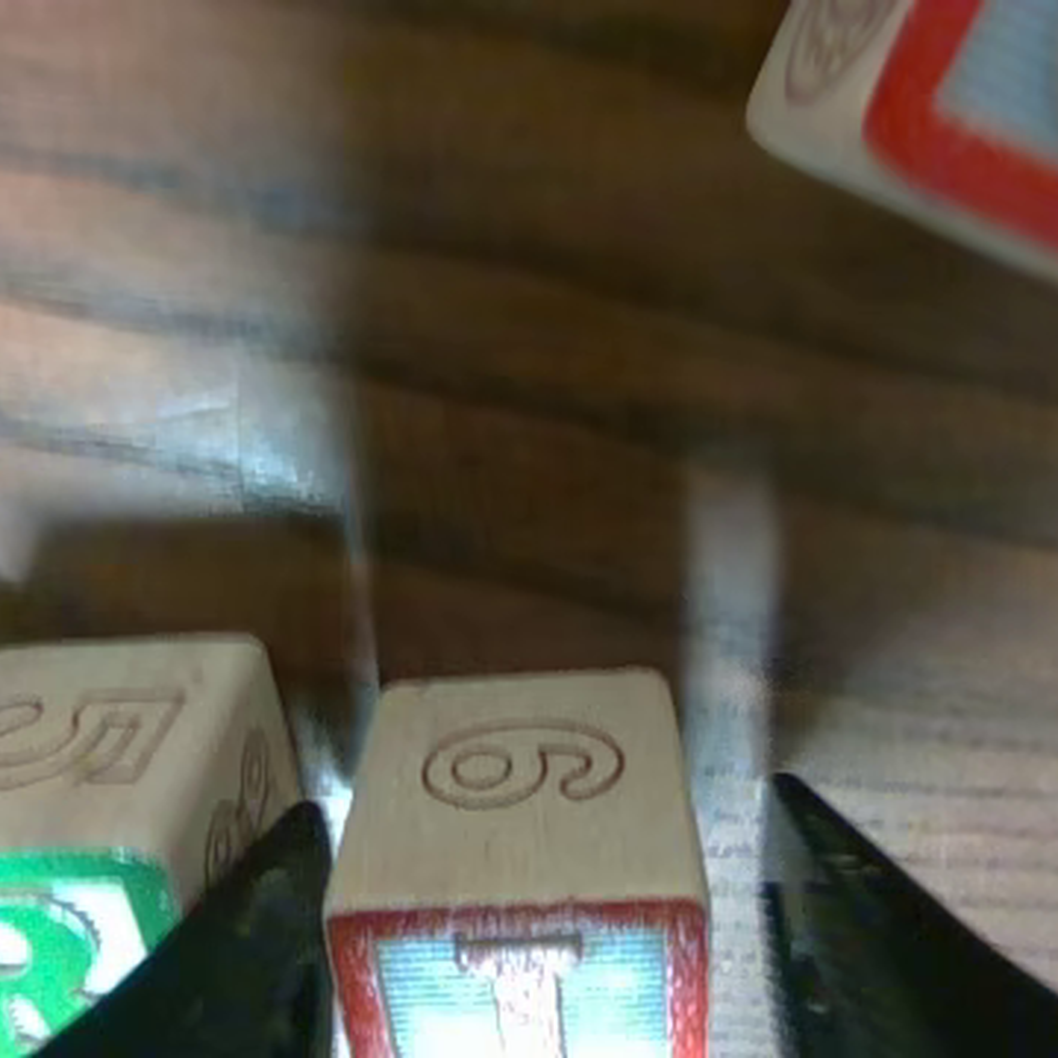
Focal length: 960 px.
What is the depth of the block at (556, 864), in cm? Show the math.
Actual size: about 2.9 cm
Opposite edges: (339, 864), (700, 864)
Apparent size = 700 - 339 = 361 px
Depth = focal length * actual size / apparent size = 960 * 2.9 / 361 = 7.7 cm
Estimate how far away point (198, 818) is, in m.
0.079
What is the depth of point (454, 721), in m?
0.092
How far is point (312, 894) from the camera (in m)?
0.083
